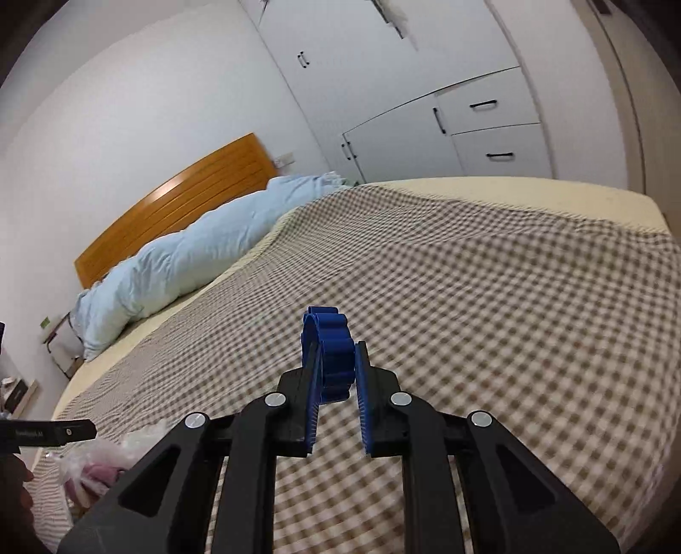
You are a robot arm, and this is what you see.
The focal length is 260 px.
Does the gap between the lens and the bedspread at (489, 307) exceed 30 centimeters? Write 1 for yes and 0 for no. 0
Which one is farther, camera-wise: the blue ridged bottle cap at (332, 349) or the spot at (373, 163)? The spot at (373, 163).
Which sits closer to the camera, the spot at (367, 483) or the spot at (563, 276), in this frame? The spot at (367, 483).
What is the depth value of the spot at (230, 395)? 25.2 centimeters.
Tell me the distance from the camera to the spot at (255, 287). 50.5 centimeters.
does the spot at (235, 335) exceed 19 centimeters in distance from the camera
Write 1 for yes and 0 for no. 1
